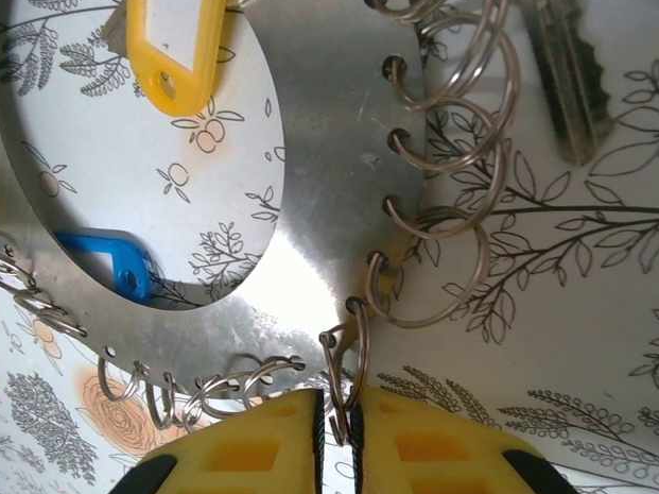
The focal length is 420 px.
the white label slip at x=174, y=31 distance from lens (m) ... 0.080
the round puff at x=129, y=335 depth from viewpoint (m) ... no round puff in view
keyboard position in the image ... no keyboard visible
